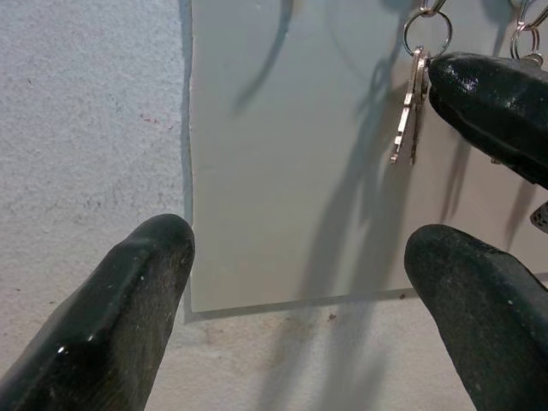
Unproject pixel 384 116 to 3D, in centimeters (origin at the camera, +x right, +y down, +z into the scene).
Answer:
(5.4, -4.6, 18.0)

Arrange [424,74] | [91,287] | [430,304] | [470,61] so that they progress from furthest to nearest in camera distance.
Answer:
[424,74], [470,61], [430,304], [91,287]

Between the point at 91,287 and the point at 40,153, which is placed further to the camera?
the point at 40,153

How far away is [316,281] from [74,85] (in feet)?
0.52

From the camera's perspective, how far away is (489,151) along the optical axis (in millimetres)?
137

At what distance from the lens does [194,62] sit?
15.1 centimetres

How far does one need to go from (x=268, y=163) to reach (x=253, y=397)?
0.526ft

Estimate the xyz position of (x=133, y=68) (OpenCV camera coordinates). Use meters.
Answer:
(-0.062, -0.058, 0.147)

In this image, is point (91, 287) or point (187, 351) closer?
point (91, 287)

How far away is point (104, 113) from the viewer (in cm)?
15.0

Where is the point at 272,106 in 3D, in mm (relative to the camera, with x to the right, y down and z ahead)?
(-3, -47, 164)

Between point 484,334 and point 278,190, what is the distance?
123mm

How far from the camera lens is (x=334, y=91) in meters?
0.17

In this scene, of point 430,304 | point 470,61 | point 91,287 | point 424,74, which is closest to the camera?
point 91,287

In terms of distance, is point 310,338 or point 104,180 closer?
point 104,180

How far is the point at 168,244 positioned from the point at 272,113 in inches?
3.98

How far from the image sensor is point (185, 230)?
9.7cm

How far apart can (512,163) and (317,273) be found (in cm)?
11.5

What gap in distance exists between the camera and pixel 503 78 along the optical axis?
121 millimetres

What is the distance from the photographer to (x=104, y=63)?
0.14m

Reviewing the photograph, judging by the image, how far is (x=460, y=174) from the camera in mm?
206

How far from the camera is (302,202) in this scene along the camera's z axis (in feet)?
0.61

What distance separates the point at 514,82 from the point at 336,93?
7.4cm
